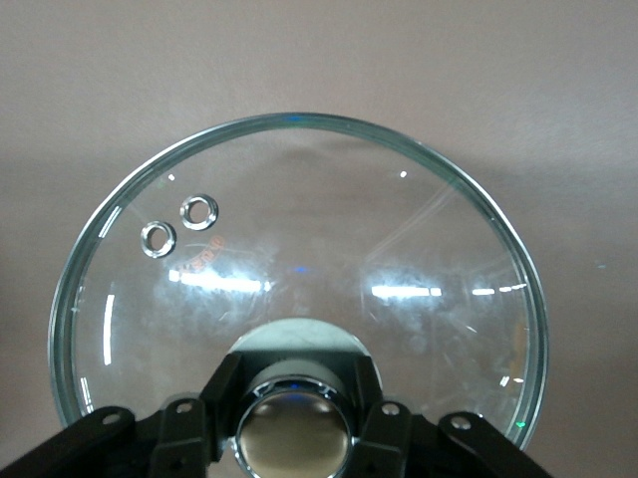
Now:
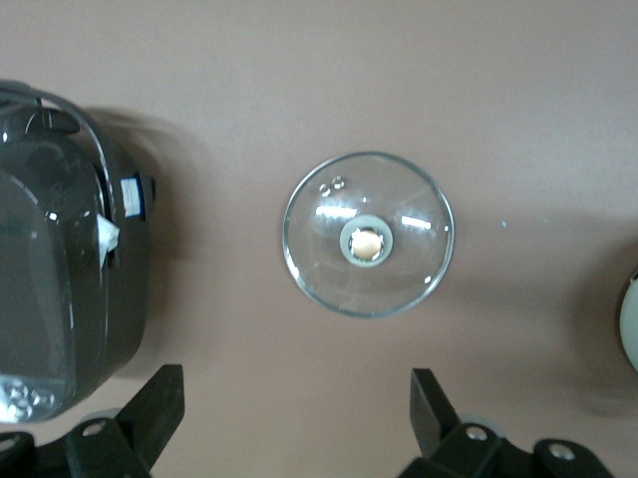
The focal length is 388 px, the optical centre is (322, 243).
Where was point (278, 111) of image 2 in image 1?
[74, 94]
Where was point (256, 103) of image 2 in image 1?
[29, 81]
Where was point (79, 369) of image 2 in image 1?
out of view
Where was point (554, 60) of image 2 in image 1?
out of view
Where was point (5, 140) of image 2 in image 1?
out of view
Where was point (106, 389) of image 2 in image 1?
out of view
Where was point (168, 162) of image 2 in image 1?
out of view
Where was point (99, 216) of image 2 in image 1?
out of view
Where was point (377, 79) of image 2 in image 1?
[255, 14]
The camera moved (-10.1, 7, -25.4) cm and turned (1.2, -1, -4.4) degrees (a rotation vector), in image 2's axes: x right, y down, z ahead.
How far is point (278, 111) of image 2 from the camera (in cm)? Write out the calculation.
Match in image 1: (74, 94)
Lens distortion: small
With the camera's turn undone = (74, 94) rotated by (-1.2, 1, 4.4) degrees = (97, 87)
Disparity in x = 97 - 278 = -181 px
Pixels from centre = 97 - 322 = -225 px
Depth = (focal length * move right - pixels from centre * move ahead) / disparity = (388 * (-10.1) - (-225) * (-25.4)) / (-181) = (-3918.8 - 5715) / (-181) = -9633.8 / (-181) = 53.2 cm
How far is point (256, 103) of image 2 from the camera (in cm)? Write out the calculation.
Match in image 1: (29, 81)
Lens distortion: small
With the camera's turn undone = (29, 81) rotated by (-1.2, 1, 4.4) degrees = (55, 71)
Disparity in x = 55 - 256 = -201 px
Pixels from centre = 55 - 322 = -267 px
Depth = (focal length * move right - pixels from centre * move ahead) / disparity = (388 * (-10.1) - (-267) * (-25.4)) / (-201) = (-3918.8 - 6781.8) / (-201) = -10700.6 / (-201) = 53.2 cm
